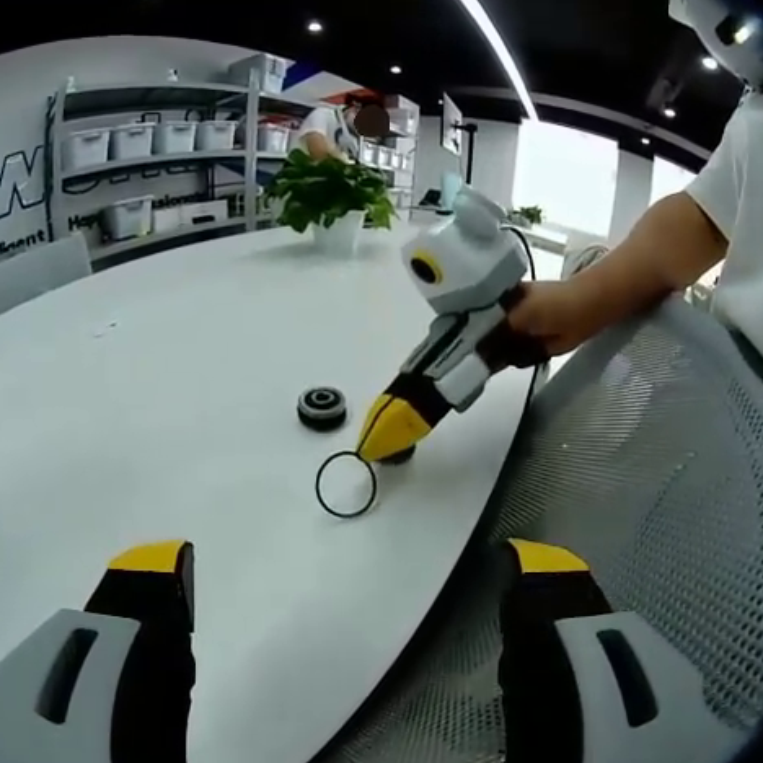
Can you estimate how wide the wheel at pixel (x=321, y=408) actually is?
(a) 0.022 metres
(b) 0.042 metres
(b)
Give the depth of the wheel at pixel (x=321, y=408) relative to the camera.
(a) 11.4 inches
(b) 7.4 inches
(a)
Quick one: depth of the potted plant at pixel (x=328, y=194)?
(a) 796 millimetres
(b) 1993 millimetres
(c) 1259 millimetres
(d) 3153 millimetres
(a)
